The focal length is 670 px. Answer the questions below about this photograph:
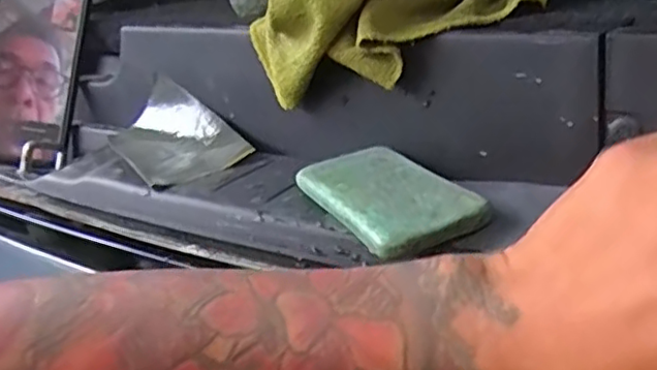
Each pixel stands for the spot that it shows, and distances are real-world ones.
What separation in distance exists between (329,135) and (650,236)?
9.78 inches

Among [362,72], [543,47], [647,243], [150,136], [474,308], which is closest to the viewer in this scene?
[647,243]

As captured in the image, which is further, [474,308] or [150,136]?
[150,136]

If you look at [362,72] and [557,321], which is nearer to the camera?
[557,321]

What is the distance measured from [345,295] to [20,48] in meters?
0.420

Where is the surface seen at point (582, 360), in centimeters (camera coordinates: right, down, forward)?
(7.2, 4.9, 18.9)

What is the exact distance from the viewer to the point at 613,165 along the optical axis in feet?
0.705

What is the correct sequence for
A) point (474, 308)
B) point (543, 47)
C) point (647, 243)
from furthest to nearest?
1. point (543, 47)
2. point (474, 308)
3. point (647, 243)

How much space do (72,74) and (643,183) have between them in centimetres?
48.1

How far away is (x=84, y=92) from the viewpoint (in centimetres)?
56.5

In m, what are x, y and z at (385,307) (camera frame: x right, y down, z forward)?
(0.019, 0.040, 0.218)

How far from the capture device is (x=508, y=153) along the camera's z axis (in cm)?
35.6

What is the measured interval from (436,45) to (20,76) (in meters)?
0.355

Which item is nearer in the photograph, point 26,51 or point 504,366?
point 504,366

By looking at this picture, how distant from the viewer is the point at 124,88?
539mm

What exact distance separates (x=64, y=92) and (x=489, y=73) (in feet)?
1.183

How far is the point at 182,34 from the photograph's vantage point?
48.2cm

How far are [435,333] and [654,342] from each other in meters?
0.062

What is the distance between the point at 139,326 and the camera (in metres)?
0.220

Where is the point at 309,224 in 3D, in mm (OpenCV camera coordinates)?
(-10, 20, 344)

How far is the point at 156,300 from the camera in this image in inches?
8.93

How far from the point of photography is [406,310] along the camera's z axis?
0.215 m

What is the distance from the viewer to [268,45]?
414 mm
